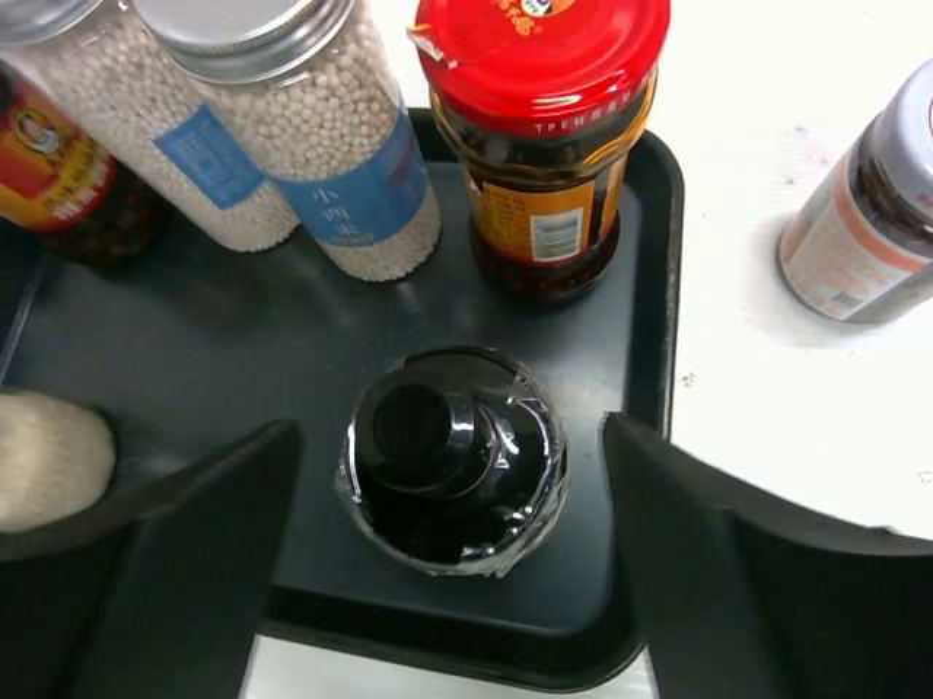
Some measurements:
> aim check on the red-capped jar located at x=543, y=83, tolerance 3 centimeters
No
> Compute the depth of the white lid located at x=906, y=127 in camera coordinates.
17 centimeters
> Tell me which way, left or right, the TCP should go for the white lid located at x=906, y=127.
Right
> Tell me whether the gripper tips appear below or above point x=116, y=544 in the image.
Above
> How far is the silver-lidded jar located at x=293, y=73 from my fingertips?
10 centimeters
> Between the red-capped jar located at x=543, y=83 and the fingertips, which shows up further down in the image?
The fingertips
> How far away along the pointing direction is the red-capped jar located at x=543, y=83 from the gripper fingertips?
6 centimeters
